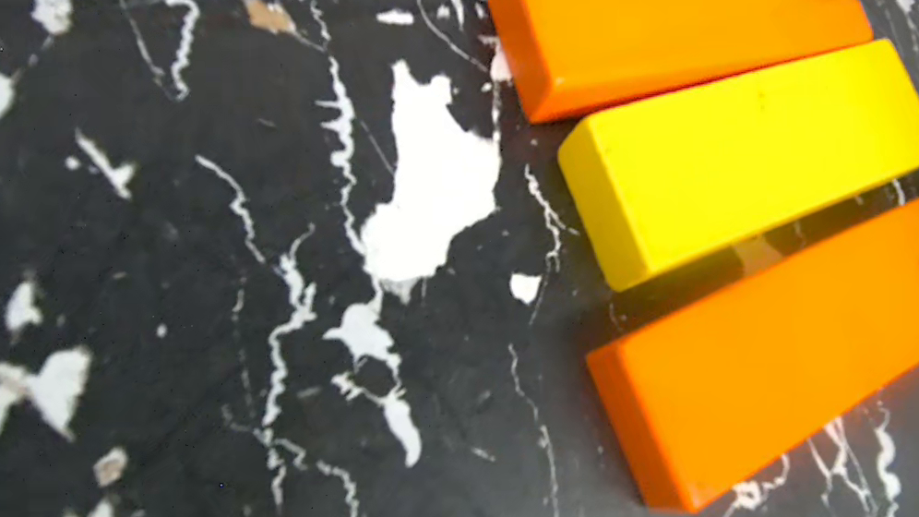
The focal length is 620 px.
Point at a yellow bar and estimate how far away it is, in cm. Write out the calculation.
Location: (699, 167)
Edges: (720, 81), (779, 225)
Apparent size = √((779 − 720)² + (225 − 81)²) = 156 px
Physical size ≈ 3.0 cm
Depth = focal length × physical size / apparent size = 620 × 3.0 / 156 = 11.9 cm
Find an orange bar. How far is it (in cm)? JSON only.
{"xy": [736, 375], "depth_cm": 11.0}
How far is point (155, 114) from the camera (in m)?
0.10
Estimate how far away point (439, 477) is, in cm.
10.3
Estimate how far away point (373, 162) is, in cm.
11.3
